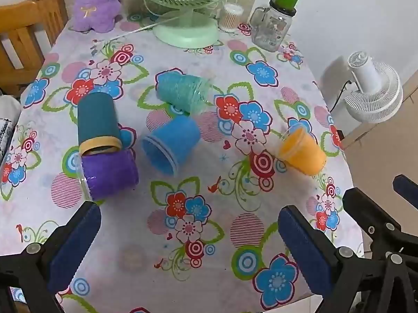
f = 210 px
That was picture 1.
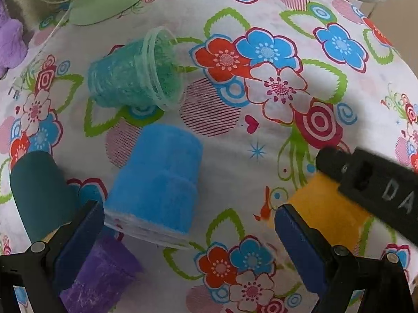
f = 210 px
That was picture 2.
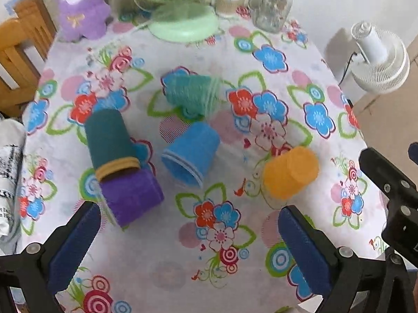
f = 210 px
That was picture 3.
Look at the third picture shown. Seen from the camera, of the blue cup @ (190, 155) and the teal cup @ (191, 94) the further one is the teal cup.
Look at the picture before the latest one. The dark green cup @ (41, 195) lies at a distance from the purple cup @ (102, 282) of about 9.5 centimetres.
